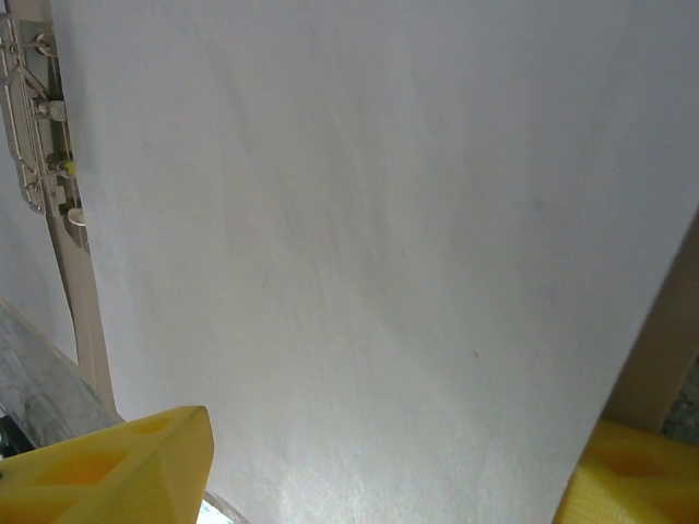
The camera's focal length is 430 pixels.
Between the spot at pixel (179, 67) and the spot at pixel (541, 204), the greater distance from the camera belongs to the spot at pixel (179, 67).
The spot at pixel (391, 498) sits 13 centimeters from the camera.
The spot at pixel (294, 477) appears at a camera distance of 16 centimeters.
Relative to the camera, the spot at pixel (67, 48) sits at a depth of 17 centimeters.
Measured in 3D, the distance from the spot at pixel (309, 393) to the spot at pixel (391, 498) is 4 centimeters.
The spot at pixel (309, 393) is at a depth of 14 centimeters.
